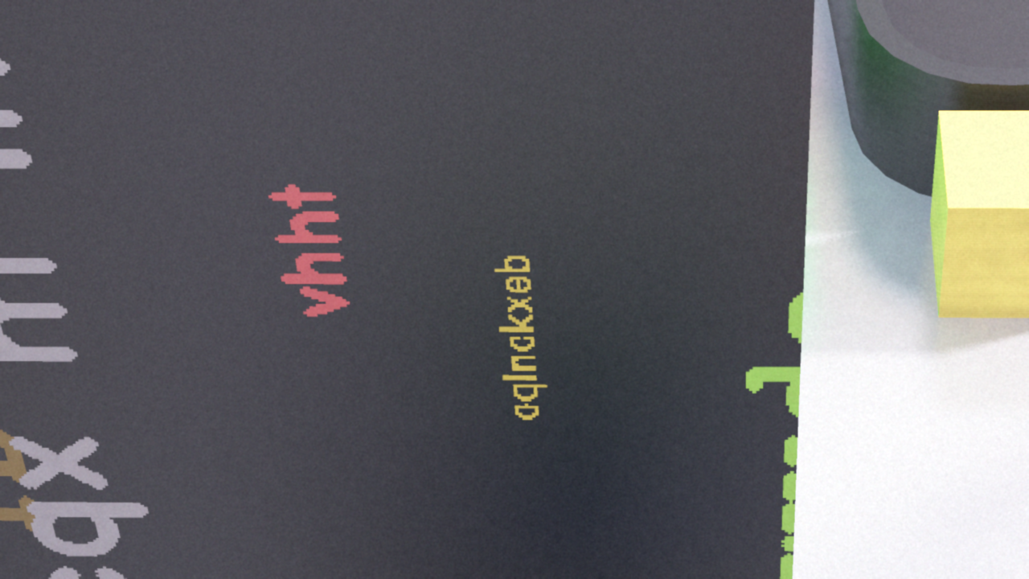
[request] quick q: the spot at (946, 163) under 20 cm from the cam? True or false?
[reply] False
[request] Is the spot at (394, 10) set back farther from the camera than the spot at (918, 374)? True or false?
[reply] False
[request] camera to the spot at (675, 468) distance pls
Answer in centimeters.
[reply] Around 23.7 cm
[request] Tell me how far into the scene the spot at (211, 365) sits, measured from the camera. Answer in centimeters.
[reply] Around 23.1 cm
[request] what is distance of the spot at (369, 137) to the camera
Answer in centimeters.
[reply] Around 21.1 cm
[request] Estimate depth: the spot at (632, 409). Answer in centimeters.
[reply] Around 23.2 cm
